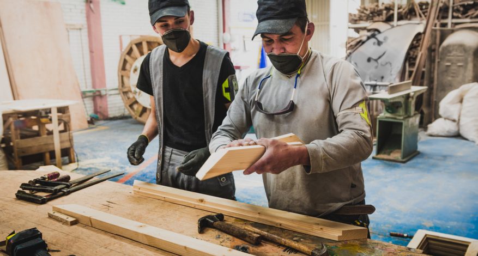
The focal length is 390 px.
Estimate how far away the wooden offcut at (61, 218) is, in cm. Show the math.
Opposite edges: (47, 212), (76, 223)
Real size across the line of sight ≈ 13.9 cm
Size in the image = sqrt((76 - 47)^2 + (223 - 212)^2) = 31 px
Depth = focal length * real size / size in the image = 390 * 13.9 / 31 = 174.9 cm
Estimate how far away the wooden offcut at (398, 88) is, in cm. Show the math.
Opposite edges: (387, 90), (412, 84)
Real size across the line of sight ≈ 39.9 cm
Size in the image = sqrt((412 - 387)^2 + (90 - 84)^2) = 26 px
Depth = focal length * real size / size in the image = 390 * 39.9 / 26 = 598.5 cm
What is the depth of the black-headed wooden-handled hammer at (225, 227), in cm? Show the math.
Opposite edges: (197, 222), (260, 236)
Real size across the line of sight ≈ 25.8 cm
Size in the image = sqrt((260 - 197)^2 + (236 - 222)^2) = 65 px
Depth = focal length * real size / size in the image = 390 * 25.8 / 65 = 154.8 cm
